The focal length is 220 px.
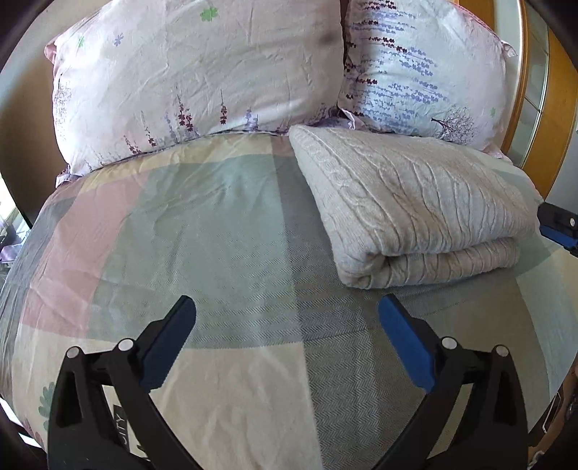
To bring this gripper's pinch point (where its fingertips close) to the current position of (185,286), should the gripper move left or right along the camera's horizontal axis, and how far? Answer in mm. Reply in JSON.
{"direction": "left", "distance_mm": 71}

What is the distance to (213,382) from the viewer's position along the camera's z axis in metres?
0.099

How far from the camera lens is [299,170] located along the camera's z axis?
0.245 m

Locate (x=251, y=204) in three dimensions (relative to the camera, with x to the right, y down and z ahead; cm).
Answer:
(-3.3, -3.1, 20.0)

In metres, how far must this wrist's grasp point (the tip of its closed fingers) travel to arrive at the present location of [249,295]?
0.026

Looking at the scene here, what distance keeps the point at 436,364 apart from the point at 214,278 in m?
0.139

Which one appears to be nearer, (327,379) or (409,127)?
(327,379)

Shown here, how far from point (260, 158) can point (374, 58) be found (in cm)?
28.2

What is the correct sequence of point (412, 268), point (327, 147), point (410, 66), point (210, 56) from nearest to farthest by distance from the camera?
1. point (412, 268)
2. point (327, 147)
3. point (210, 56)
4. point (410, 66)

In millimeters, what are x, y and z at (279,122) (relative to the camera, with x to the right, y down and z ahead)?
(-13, -176, 306)

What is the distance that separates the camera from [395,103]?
1.015 feet

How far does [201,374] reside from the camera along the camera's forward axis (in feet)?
0.333

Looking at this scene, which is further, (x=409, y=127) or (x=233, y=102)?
(x=409, y=127)

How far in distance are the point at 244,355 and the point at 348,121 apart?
373 mm

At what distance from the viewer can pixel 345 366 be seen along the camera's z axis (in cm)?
11.0

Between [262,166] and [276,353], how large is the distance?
20.0cm

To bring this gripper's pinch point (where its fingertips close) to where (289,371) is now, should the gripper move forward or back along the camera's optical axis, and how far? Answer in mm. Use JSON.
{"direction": "back", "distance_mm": 25}

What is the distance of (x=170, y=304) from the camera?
0.133m

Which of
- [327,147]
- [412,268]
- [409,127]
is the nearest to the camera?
[412,268]

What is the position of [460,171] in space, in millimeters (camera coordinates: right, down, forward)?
(145, -56, 139)

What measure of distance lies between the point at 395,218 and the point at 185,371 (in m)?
0.150

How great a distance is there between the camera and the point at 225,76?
23.2 centimetres

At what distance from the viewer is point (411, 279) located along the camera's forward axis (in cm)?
13.9

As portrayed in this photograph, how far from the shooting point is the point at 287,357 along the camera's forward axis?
11.2cm

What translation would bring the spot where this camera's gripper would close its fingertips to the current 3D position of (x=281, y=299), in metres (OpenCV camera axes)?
(-0.004, 0.004, 0.007)

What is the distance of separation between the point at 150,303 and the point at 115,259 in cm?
7.0
